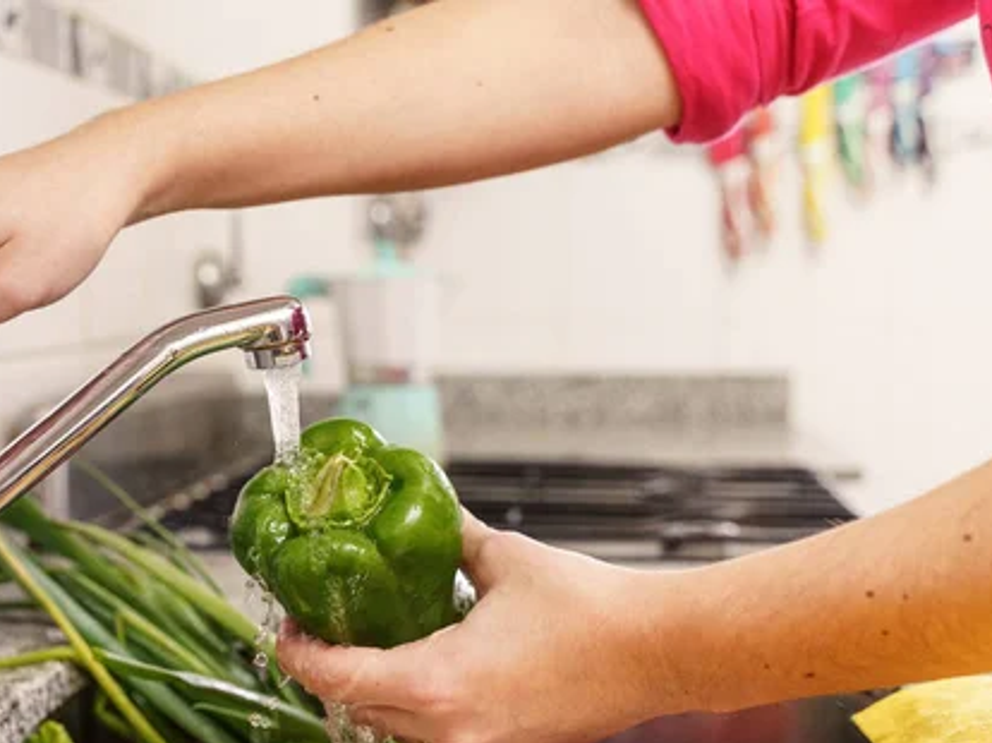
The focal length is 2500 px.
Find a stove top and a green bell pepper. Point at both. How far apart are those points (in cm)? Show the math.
Stove top: pixel (593, 509), depth ≈ 181.4 cm
Green bell pepper: pixel (353, 538), depth ≈ 105.5 cm
Difference across the image ≈ 18.2 cm
Depth difference = 181.4 - 105.5 = 75.9 cm
Distance = √(difference across the image² + depth difference²) = √(18.2² + 75.9²) = 78.1 cm
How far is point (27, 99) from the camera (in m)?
1.643
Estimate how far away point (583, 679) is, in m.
1.001
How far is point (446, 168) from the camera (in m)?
1.217
